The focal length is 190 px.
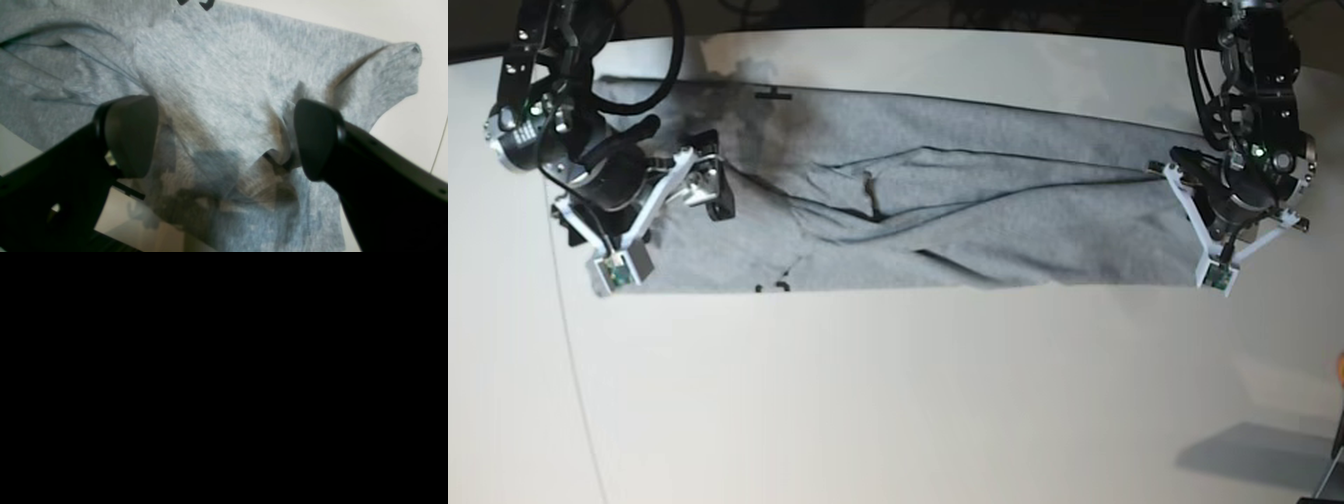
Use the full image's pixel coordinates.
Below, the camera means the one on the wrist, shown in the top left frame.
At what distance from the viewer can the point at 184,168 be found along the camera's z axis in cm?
18.2

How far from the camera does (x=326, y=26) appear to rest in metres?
0.17

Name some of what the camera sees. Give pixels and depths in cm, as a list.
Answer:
- sleeve (402,63): 15.6 cm

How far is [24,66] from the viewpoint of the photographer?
0.686 feet

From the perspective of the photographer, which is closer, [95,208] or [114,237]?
[95,208]

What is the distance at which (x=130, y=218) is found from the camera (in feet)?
0.66

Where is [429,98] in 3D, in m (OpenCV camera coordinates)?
(0.174, -0.023, 0.160)

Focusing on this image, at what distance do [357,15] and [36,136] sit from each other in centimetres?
34.6

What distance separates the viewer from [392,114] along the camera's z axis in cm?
16.5

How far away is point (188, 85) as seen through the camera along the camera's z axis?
175 mm

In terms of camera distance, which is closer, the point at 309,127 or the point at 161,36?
the point at 309,127

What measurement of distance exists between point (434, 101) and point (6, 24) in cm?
43.2

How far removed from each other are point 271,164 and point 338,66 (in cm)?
10.7

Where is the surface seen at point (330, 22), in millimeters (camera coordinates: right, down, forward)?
(94, -92, 169)

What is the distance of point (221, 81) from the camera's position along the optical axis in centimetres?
17.8

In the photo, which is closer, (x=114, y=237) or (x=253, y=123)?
(x=253, y=123)

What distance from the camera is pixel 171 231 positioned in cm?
19.5

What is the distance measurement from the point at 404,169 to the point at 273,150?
0.301 ft
